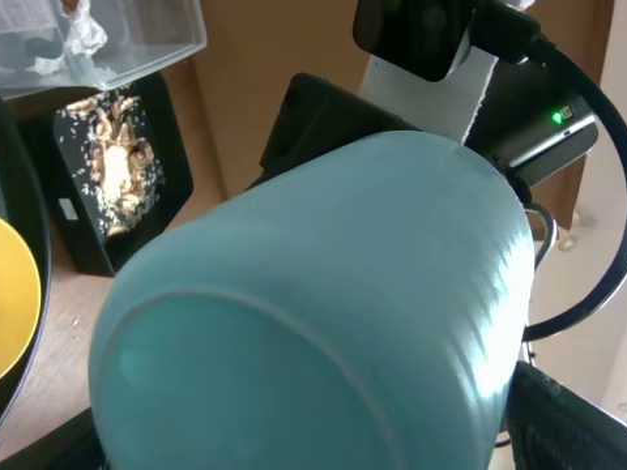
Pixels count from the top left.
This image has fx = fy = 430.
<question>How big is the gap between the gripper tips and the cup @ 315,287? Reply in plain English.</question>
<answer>That's about 52 mm.</answer>
